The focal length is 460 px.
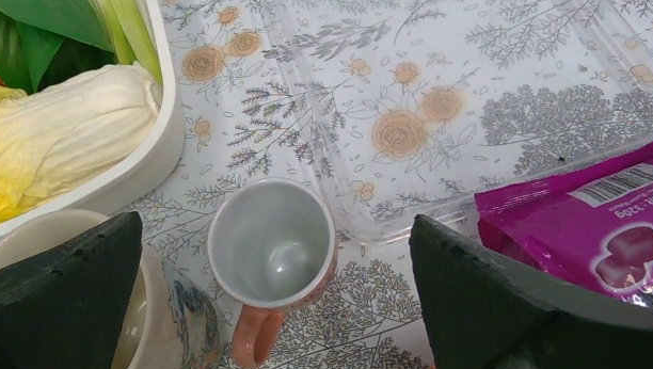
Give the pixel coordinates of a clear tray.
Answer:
(465, 33)

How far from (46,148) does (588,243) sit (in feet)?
1.035

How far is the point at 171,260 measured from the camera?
1.084 ft

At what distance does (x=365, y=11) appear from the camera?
399mm

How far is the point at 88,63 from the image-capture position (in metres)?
0.326

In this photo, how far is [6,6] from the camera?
30.9 cm

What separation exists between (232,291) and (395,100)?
205 millimetres

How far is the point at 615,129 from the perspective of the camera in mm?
338

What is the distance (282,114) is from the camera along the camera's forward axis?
36.8 cm

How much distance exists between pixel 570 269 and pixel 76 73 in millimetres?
343

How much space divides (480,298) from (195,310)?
0.180 meters

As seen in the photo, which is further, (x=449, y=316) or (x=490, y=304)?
(x=449, y=316)

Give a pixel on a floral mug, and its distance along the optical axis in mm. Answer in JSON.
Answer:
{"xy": [156, 322], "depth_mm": 184}

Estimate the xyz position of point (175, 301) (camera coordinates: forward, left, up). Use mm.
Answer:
(210, 71, -54)

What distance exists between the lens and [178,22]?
417 mm

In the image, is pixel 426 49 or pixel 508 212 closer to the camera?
pixel 508 212

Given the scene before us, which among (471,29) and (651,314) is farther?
(471,29)

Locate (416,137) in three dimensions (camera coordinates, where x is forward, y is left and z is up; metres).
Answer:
(0.350, -0.066, 0.036)

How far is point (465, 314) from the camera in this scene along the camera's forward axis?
0.109 metres
